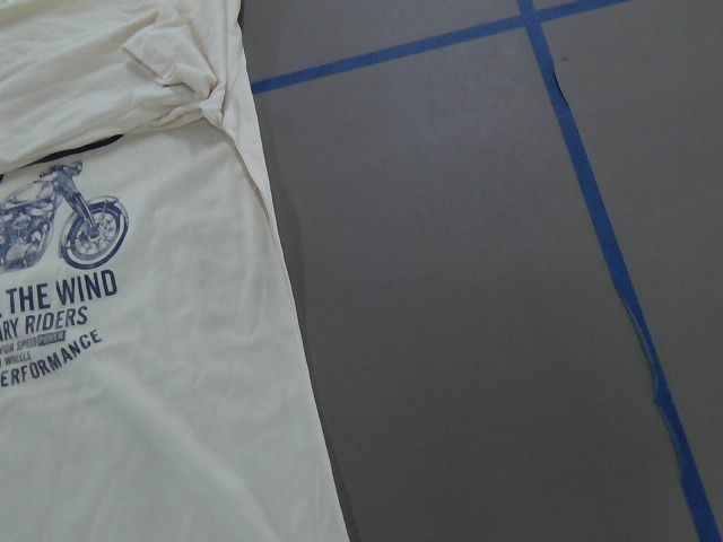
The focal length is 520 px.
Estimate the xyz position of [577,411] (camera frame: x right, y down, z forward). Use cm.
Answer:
(11.5, 7.6, 27.9)

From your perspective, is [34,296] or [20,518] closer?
[20,518]

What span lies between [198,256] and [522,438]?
0.733 feet

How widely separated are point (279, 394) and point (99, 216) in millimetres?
176

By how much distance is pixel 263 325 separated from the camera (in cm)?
31.8

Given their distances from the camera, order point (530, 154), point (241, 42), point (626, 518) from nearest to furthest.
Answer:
point (626, 518) → point (530, 154) → point (241, 42)

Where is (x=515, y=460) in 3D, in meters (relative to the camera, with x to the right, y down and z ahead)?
(0.081, 0.101, 0.276)

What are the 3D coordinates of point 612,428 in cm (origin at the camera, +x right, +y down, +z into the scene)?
(13.1, 8.4, 27.4)

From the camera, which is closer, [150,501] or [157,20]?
[150,501]

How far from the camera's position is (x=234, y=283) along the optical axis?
32.9 cm

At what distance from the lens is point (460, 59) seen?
35.4cm

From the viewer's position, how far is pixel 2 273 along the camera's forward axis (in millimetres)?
344

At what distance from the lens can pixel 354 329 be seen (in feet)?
1.016

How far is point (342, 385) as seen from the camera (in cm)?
30.1

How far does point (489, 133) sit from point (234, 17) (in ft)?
0.688

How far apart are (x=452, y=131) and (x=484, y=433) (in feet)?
0.613

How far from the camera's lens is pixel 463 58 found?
0.354 metres

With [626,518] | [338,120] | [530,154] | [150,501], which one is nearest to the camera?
[626,518]

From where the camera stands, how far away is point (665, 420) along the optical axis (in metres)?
0.271

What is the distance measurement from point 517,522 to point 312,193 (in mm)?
224

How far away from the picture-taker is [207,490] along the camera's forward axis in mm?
291

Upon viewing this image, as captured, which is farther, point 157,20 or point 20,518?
point 157,20

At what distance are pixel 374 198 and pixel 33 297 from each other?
0.230 meters
